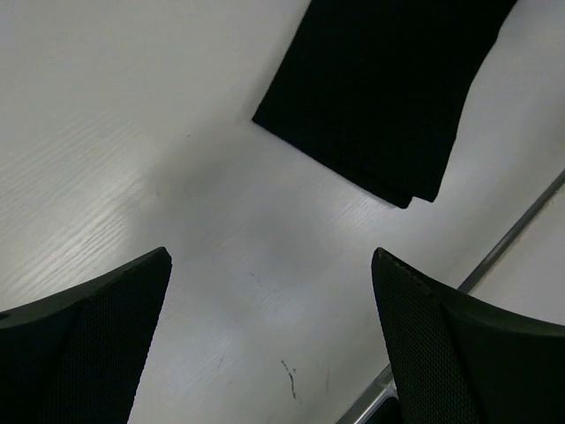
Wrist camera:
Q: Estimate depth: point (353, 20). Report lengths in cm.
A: Roughly 30.3 cm
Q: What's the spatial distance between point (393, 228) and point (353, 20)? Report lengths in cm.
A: Roughly 19.3 cm
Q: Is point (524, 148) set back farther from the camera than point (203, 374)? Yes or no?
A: Yes
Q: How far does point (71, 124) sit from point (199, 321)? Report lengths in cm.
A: Roughly 17.7 cm
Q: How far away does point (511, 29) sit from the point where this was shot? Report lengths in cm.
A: Roughly 37.0 cm
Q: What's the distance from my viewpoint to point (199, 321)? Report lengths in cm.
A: Roughly 28.4 cm
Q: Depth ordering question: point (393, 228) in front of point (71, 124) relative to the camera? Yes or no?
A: No
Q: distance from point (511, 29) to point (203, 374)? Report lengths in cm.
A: Roughly 46.4 cm
